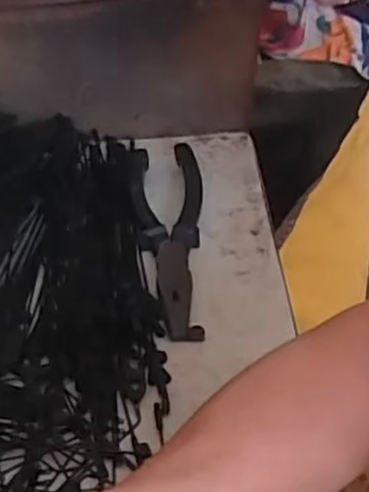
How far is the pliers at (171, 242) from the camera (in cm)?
47.5
